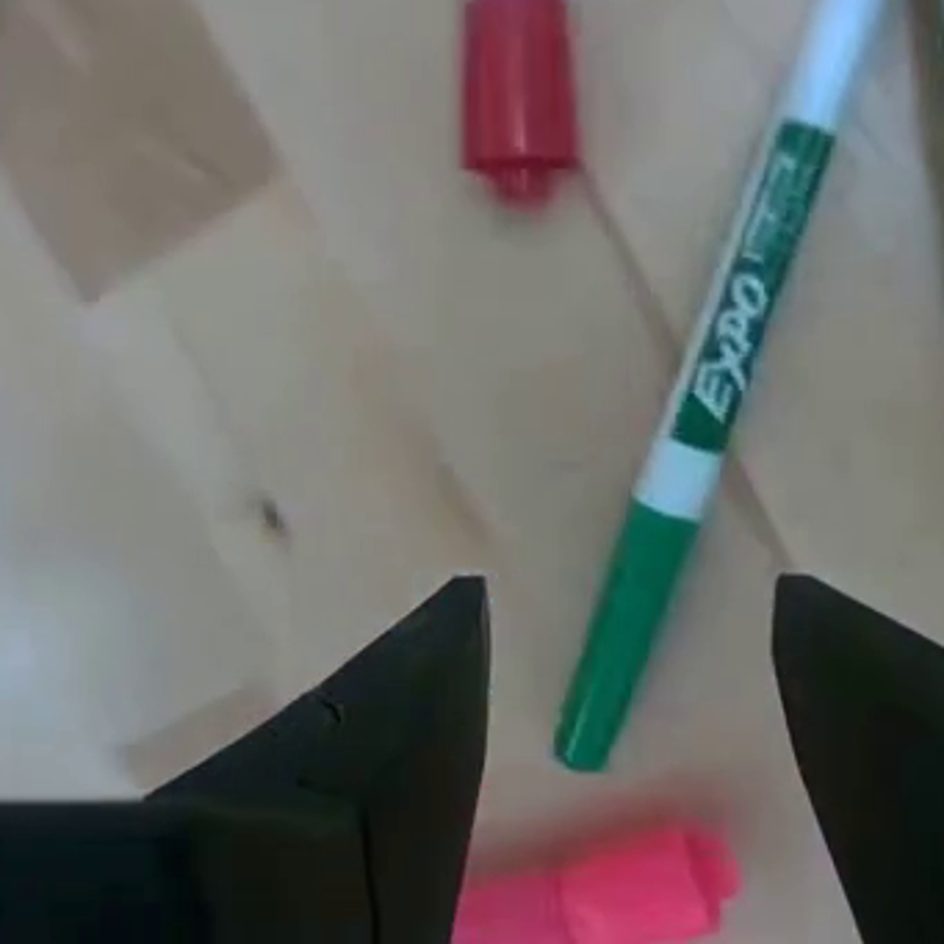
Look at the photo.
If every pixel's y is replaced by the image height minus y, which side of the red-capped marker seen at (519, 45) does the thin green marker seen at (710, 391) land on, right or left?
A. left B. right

B. right

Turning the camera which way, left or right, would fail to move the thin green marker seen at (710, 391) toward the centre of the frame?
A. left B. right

A. left

